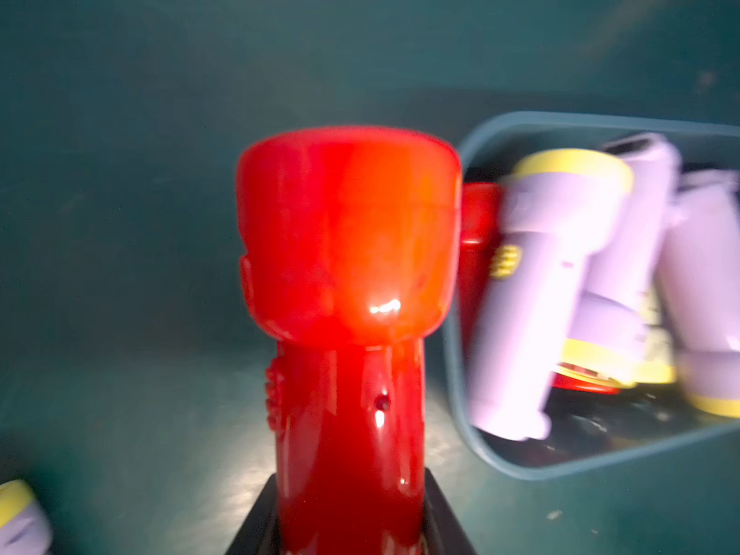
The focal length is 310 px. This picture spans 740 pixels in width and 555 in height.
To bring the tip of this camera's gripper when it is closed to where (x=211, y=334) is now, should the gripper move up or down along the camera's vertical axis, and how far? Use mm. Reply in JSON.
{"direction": "up", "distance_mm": 24}

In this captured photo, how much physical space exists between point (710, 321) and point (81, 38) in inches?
14.63

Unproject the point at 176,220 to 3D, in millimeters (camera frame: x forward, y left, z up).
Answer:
(162, 106, 29)

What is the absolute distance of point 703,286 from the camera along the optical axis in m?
0.20

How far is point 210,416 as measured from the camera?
165 mm

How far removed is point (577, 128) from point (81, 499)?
0.32 m

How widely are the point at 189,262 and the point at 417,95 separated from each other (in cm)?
17.0

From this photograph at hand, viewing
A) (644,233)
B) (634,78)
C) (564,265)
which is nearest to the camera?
(564,265)

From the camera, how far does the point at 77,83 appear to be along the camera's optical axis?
14.9 centimetres

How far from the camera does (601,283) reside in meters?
0.16

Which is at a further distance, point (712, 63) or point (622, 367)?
point (712, 63)

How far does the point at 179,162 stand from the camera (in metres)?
0.16

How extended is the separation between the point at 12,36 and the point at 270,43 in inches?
4.85

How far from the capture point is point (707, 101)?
28.8cm

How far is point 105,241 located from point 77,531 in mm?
142

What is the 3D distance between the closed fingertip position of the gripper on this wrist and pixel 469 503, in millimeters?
171

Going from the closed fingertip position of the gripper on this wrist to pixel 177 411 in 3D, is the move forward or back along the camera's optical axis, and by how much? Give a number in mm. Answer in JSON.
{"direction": "forward", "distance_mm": 67}

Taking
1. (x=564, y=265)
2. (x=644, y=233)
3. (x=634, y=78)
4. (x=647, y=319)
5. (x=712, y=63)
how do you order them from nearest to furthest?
1. (x=564, y=265)
2. (x=644, y=233)
3. (x=647, y=319)
4. (x=634, y=78)
5. (x=712, y=63)

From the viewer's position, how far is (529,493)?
0.760ft

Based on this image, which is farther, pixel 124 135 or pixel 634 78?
pixel 634 78

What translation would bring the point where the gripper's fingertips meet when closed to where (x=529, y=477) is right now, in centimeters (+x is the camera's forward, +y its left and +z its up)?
(6.1, -8.4, -3.7)

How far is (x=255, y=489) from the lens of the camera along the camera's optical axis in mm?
172

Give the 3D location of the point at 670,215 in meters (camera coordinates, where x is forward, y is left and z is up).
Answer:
(0.202, -0.179, 0.035)

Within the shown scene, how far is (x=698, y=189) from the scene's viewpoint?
21.0 centimetres

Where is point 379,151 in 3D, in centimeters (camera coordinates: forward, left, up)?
(5.5, -0.1, 2.0)

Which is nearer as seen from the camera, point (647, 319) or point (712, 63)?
point (647, 319)

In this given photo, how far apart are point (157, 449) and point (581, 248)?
229 mm
